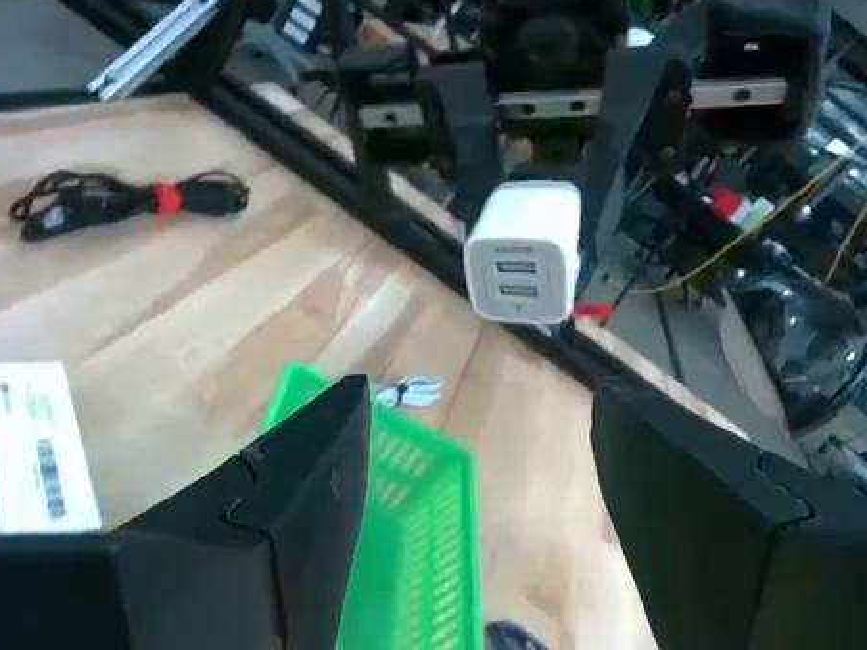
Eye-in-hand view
The way the green bin at [413, 610] must go, vertically in the frame, to land at the white USB charger block at [520, 248] is up.
From the green bin at [413, 610], the jaws are off to the right as seen in the photo.
the white USB charger block at [520, 248] is the destination; in depth from the camera, the green bin at [413, 610] goes closer
The gripper lines up with the white USB charger block at [520, 248] by moving to the right.
